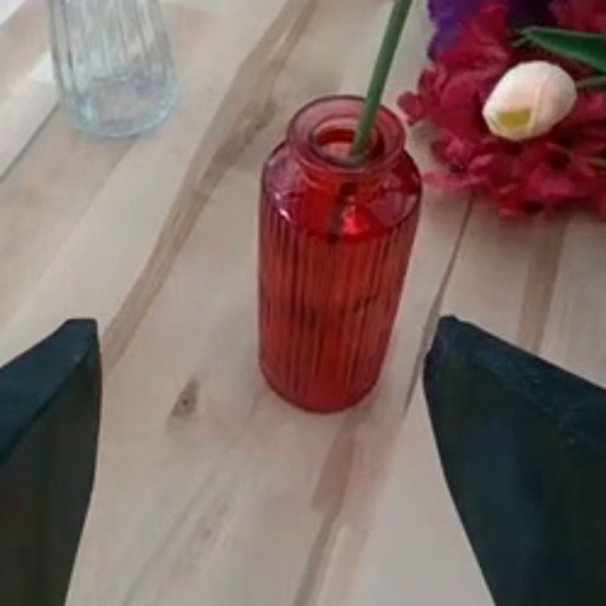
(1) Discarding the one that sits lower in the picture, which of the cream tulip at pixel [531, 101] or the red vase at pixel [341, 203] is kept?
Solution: the cream tulip
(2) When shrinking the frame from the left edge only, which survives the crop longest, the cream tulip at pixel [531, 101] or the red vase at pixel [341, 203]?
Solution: the cream tulip
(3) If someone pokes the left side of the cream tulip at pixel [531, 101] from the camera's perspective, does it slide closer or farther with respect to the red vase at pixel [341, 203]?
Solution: farther
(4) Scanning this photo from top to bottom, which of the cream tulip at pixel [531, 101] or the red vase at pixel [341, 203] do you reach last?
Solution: the red vase
